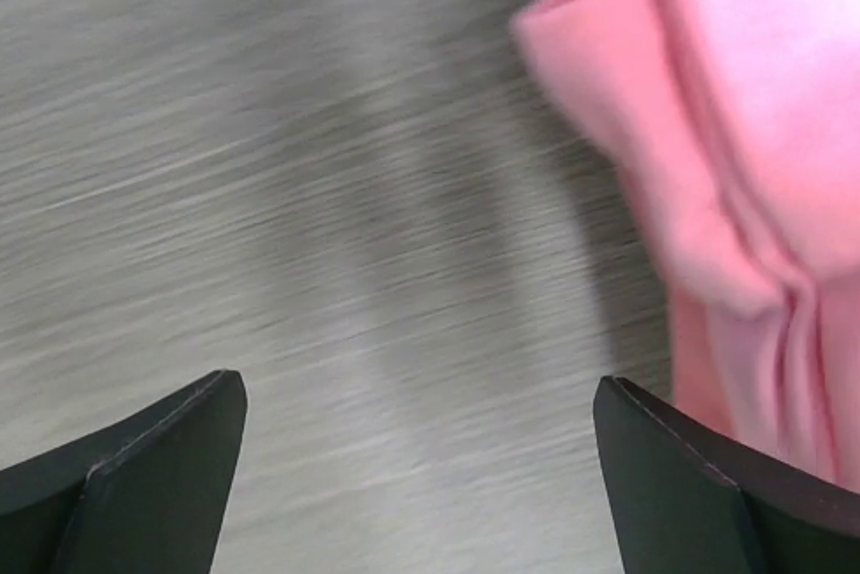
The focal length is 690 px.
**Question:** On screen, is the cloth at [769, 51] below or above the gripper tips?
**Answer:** Above

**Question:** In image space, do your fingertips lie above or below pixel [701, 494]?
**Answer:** Above

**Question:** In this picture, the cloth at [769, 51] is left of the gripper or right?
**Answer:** Right

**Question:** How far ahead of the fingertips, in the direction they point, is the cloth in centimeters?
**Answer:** 1.8 centimetres

